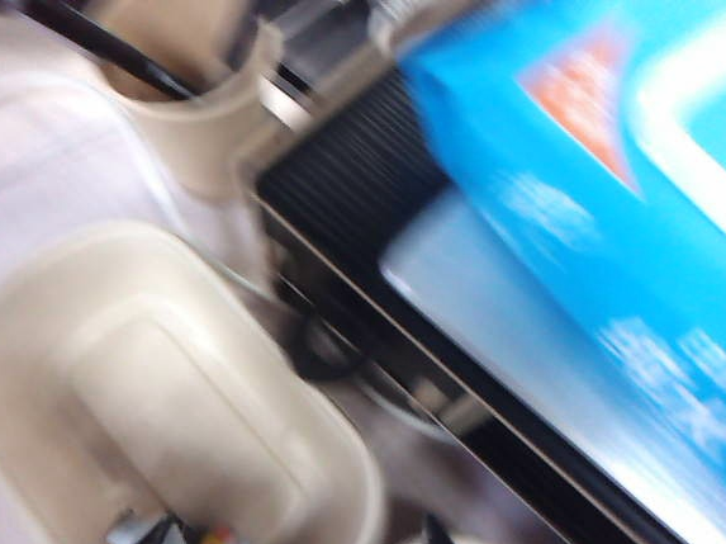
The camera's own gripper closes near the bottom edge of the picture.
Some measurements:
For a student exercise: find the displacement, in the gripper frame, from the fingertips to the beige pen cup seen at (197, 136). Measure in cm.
Left 6.4cm / up 1.3cm / forward 18.4cm.

